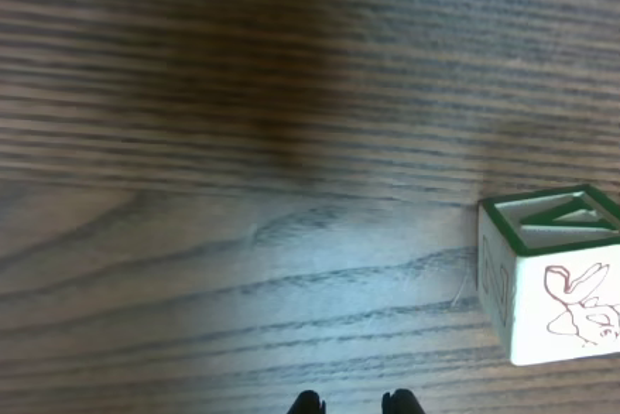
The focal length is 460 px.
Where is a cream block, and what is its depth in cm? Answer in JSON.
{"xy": [571, 280], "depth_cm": 9.6}
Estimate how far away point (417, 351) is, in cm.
14.4
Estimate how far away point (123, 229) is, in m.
0.12
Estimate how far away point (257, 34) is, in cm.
9.8
